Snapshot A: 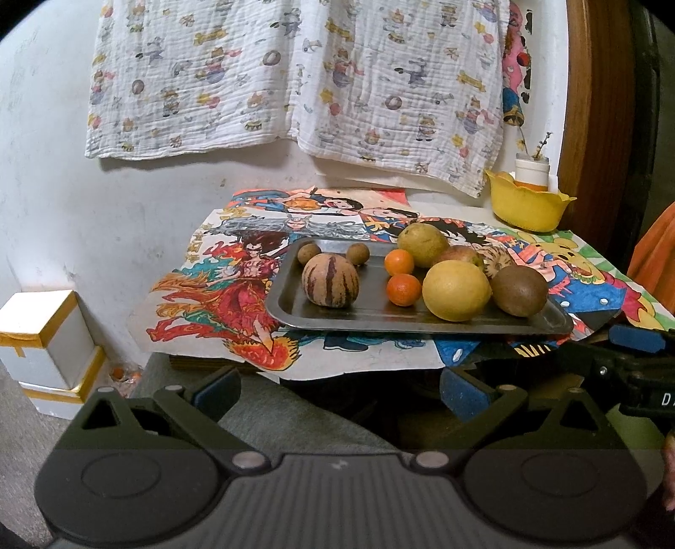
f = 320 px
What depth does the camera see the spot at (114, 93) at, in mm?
458

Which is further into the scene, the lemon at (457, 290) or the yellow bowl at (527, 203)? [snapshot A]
yellow bowl

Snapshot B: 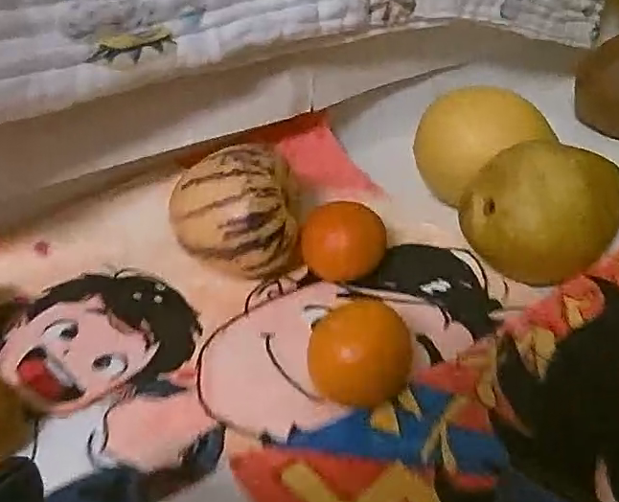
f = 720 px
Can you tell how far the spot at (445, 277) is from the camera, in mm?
279

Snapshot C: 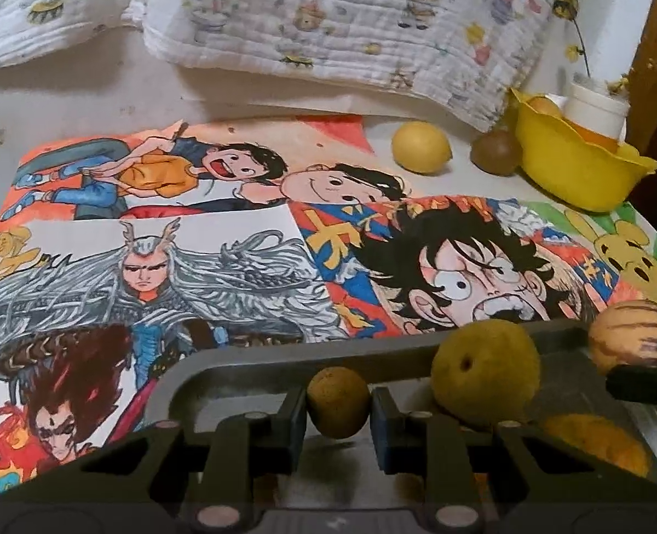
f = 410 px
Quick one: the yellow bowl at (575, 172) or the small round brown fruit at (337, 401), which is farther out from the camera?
yellow bowl

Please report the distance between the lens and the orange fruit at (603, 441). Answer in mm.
134

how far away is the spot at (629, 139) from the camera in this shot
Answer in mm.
472

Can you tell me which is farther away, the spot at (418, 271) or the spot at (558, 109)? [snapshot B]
spot at (558, 109)

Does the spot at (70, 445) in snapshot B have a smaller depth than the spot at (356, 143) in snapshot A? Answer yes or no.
Yes

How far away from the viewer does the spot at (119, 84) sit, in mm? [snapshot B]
254

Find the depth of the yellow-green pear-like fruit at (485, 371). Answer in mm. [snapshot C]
163

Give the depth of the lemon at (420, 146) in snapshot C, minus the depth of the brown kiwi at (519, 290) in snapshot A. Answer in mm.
125

